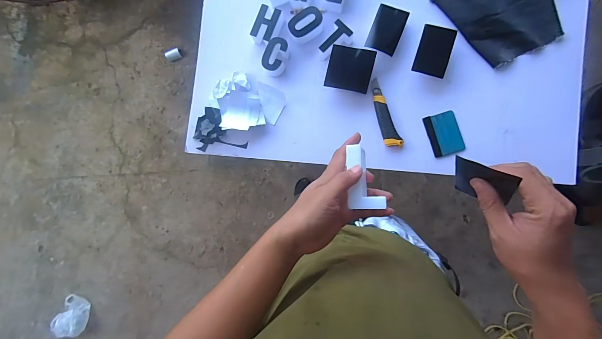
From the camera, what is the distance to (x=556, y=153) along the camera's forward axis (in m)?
0.645

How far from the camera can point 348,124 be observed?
0.716m

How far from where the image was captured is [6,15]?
174.7 centimetres

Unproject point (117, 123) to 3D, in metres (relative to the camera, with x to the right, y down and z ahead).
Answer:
(-1.006, -0.252, 1.587)

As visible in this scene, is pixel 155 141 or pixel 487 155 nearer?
pixel 487 155

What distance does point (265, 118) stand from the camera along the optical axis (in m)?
0.728

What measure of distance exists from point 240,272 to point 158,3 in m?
1.811

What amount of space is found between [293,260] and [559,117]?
680mm

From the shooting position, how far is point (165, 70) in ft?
5.252

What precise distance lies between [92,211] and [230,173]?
797 millimetres

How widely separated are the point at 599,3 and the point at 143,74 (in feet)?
7.411

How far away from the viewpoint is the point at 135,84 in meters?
1.615

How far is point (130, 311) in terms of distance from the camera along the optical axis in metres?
1.501

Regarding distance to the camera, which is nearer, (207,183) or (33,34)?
(207,183)

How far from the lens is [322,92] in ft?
2.378

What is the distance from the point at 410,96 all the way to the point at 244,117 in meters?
0.405

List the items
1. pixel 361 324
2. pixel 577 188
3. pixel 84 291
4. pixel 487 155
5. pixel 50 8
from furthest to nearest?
pixel 50 8 > pixel 84 291 > pixel 577 188 > pixel 487 155 > pixel 361 324

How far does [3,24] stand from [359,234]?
2.542 meters

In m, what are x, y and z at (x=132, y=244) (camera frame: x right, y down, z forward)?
(-0.897, 0.403, 1.547)

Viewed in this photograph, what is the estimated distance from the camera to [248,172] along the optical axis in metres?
1.473

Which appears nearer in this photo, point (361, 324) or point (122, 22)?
point (361, 324)

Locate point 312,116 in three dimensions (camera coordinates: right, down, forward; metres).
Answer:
(0.029, -0.132, 0.727)

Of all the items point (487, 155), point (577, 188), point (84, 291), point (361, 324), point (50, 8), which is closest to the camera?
point (361, 324)
